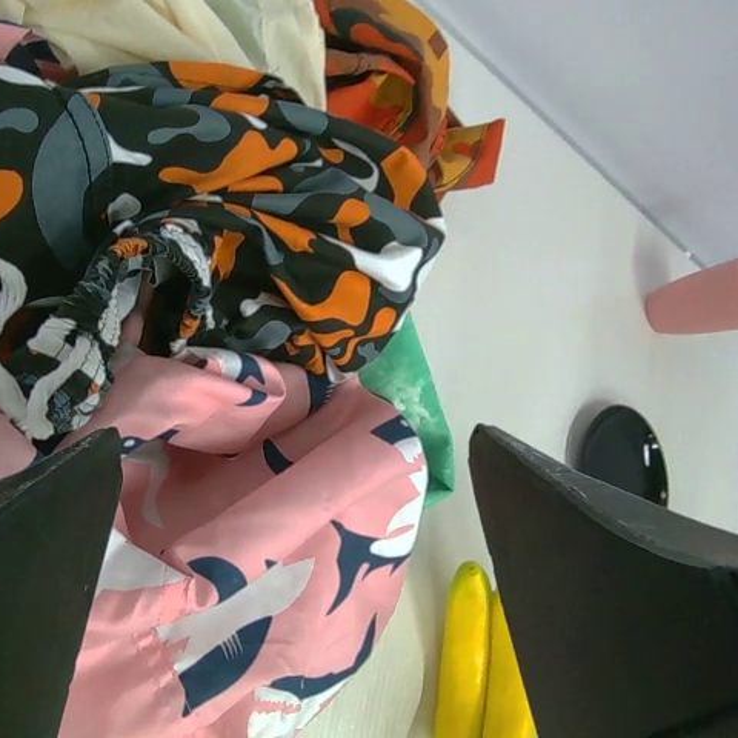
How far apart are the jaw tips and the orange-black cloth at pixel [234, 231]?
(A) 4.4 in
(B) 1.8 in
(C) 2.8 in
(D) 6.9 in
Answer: (A) 4.4 in
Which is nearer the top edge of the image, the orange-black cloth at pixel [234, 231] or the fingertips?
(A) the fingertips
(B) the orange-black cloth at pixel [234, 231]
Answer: (B) the orange-black cloth at pixel [234, 231]
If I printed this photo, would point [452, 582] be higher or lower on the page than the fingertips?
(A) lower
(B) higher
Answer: (A) lower
